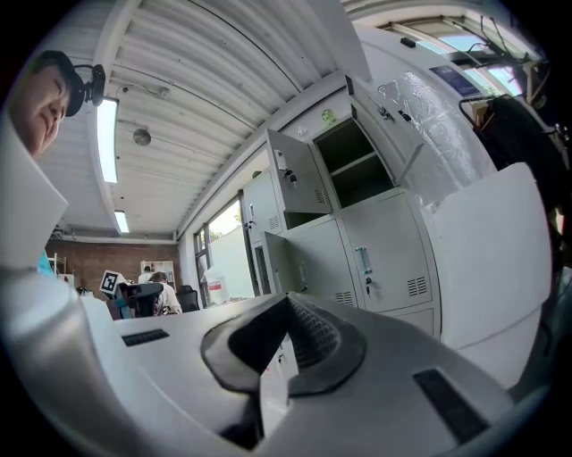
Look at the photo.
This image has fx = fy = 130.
Please determine how far apart pixel column 368, row 204 and pixel column 349, row 214 are. Answer in mm. Format: JSON
Answer: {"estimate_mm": 85}
I'd like the distance from the camera to pixel column 349, row 214. Answer in mm. Format: JSON
Answer: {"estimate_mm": 530}
Work out whether pixel column 191, row 212 or pixel column 259, row 286 is the more distant one. Format: JSON
Answer: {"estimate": "pixel column 191, row 212"}
Range to pixel column 197, row 305? Answer in mm. Format: JSON
Answer: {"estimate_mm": 2345}
Which sits in front relative to the camera, pixel column 404, row 195 or pixel column 227, row 262? Format: JSON
Answer: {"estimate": "pixel column 404, row 195"}
What's the z-distance of pixel column 368, row 204 from the camera? Answer in mm. Format: JSON
Answer: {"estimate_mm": 487}
